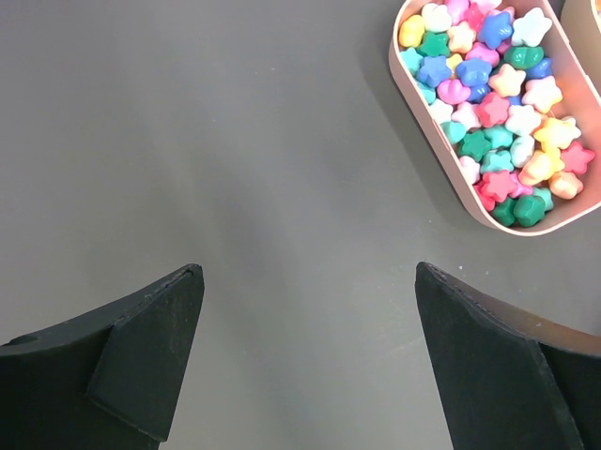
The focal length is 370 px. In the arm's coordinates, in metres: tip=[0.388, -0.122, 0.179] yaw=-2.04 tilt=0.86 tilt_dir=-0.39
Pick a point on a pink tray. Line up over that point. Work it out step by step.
Pink tray: pixel (580, 103)
Where the gripper would land: (328, 245)
Error right in the image ≈ 0.179 m
Error up in the image ≈ 0.102 m
Image right, in the arm's axes = (cos(yaw), sin(yaw)) = (cos(-2.04), sin(-2.04)) = (-0.452, -0.892)
Image up, in the arm's axes = (-sin(yaw), cos(yaw)) = (0.892, -0.452)
Move = error right × image right + error up × image up = 0.179 × (-0.452, -0.892) + 0.102 × (0.892, -0.452) = (0.010, -0.206) m
Target = tip + move = (0.388, -0.122) + (0.010, -0.206) = (0.398, -0.328) m
Length of the move = √(0.010² + (-0.206)²) = 0.206 m
Lined up before moving (within 0.02 m)? 0.206 ≥ 0.02, so no
